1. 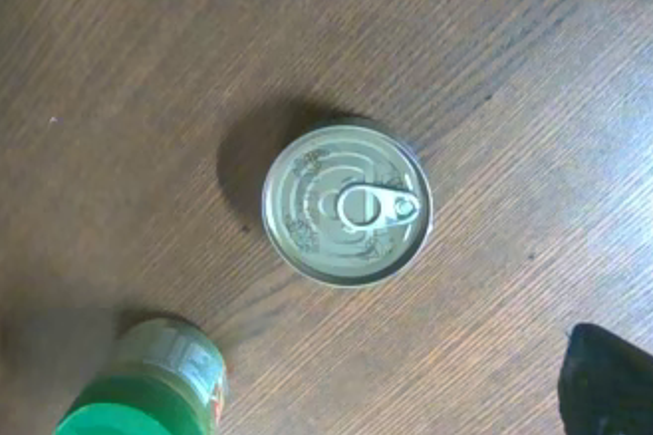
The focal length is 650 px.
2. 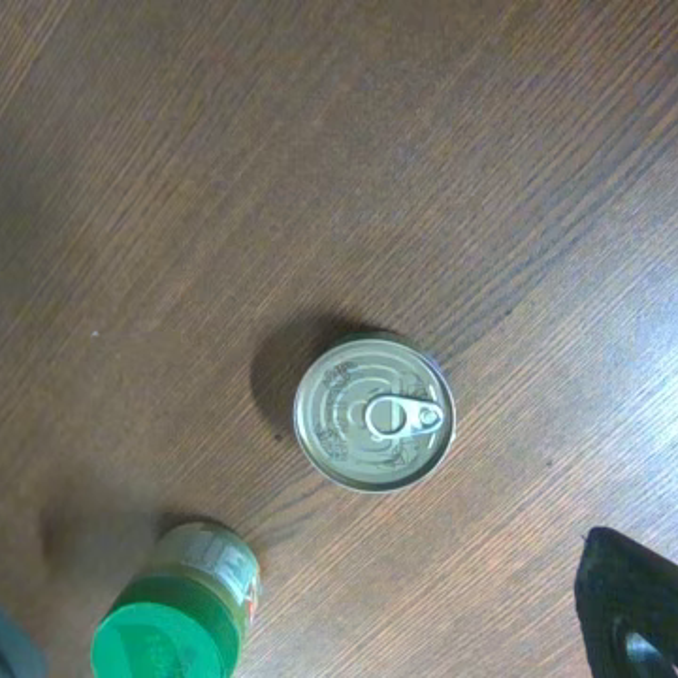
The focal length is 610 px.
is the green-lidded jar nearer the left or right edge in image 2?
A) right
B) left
B

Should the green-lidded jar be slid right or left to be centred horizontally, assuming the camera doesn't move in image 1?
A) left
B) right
B

